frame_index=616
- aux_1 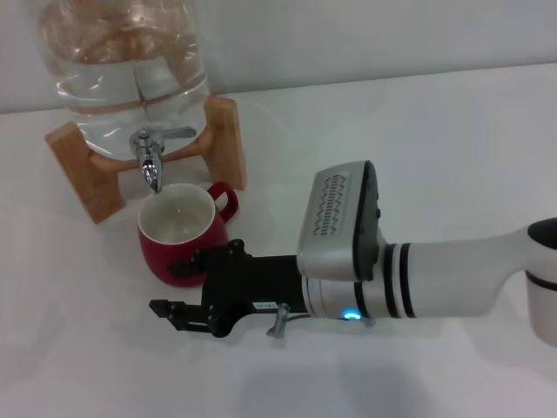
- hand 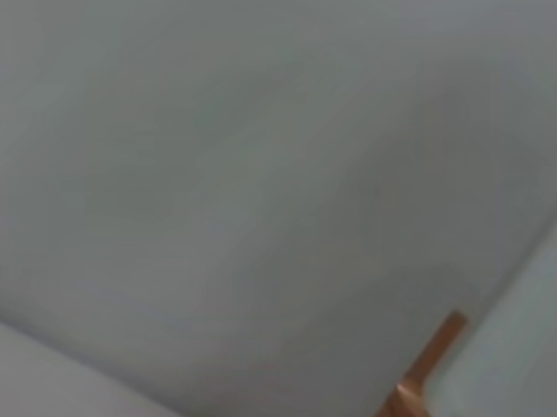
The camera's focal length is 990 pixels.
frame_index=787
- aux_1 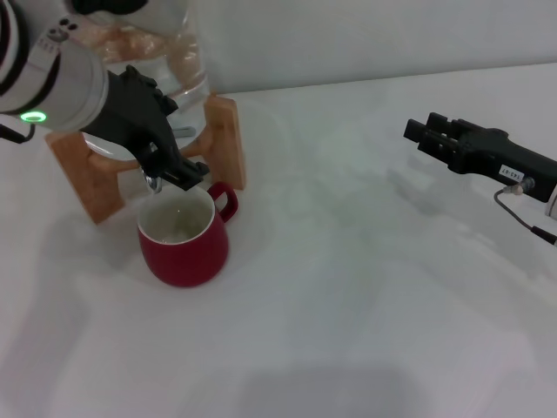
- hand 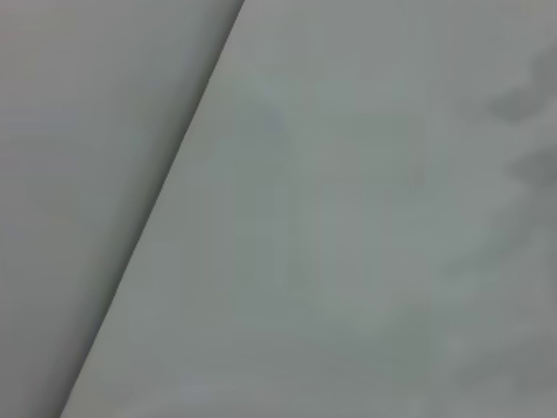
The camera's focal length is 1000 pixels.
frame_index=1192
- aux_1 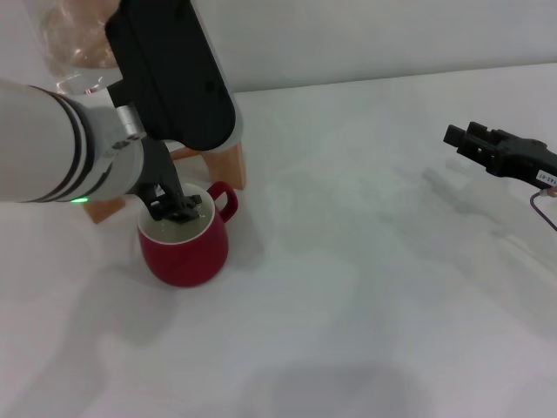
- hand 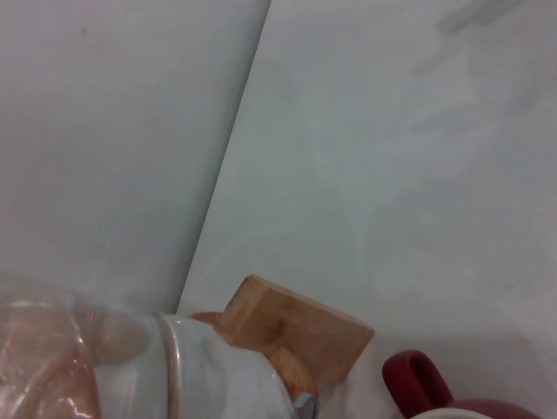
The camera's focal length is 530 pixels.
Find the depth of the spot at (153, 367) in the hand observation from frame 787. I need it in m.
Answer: 0.45
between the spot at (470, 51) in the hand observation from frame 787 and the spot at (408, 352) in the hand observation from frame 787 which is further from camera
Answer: spot at (470, 51) in the hand observation from frame 787
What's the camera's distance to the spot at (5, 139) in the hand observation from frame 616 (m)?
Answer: 0.49
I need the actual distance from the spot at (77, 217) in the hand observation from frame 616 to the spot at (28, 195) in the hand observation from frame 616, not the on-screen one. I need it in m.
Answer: 0.03
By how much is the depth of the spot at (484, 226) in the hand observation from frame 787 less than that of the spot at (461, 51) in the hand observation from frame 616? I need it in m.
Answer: 0.12
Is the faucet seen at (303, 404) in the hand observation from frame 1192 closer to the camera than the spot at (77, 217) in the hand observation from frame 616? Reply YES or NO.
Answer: YES
